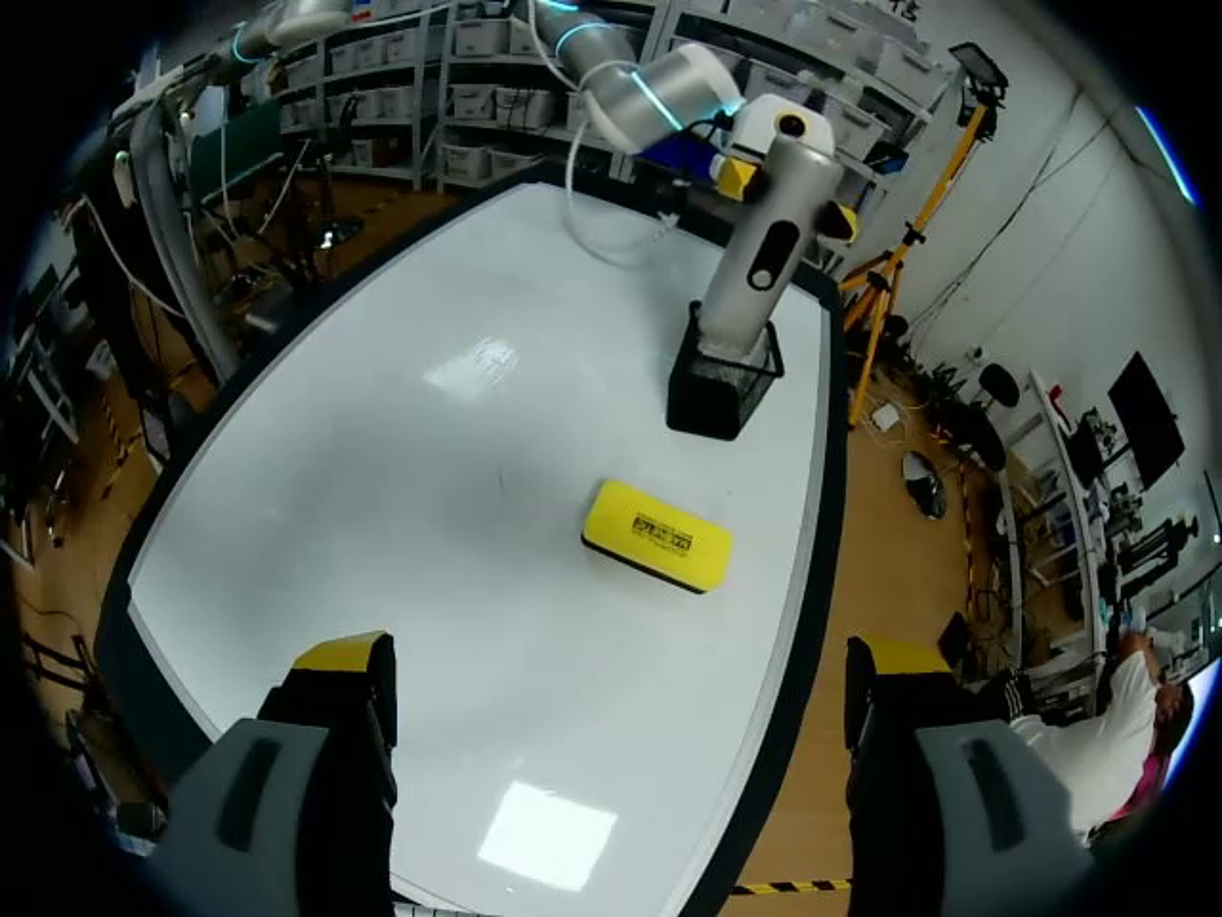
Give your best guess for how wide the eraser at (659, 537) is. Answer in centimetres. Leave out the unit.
5
